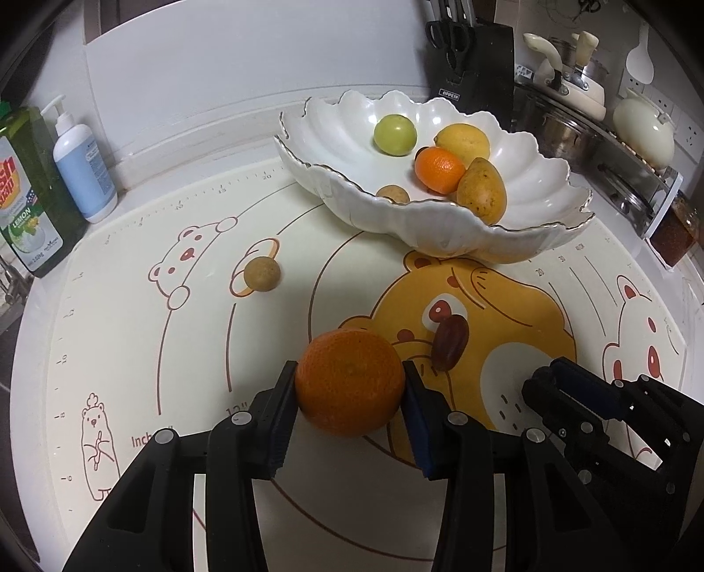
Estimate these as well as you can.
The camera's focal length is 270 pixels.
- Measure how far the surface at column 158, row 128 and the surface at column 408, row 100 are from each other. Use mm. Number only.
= 338
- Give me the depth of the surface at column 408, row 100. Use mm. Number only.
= 275
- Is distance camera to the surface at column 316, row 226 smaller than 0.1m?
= No
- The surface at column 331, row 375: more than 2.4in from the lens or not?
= Yes
